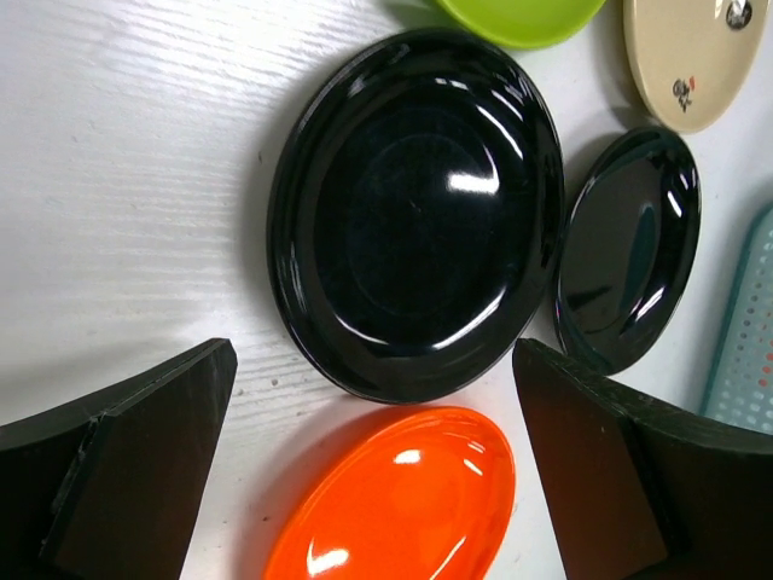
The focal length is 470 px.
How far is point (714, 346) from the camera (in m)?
0.425
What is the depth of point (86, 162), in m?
0.135
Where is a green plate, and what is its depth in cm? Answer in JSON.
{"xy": [509, 23], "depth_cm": 19.4}
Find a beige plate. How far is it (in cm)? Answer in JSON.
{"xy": [691, 59], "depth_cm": 28.6}
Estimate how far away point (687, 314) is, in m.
0.380
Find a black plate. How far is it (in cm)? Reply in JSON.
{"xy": [417, 196], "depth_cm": 19.4}
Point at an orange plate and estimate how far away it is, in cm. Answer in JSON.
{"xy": [417, 502], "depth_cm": 24.3}
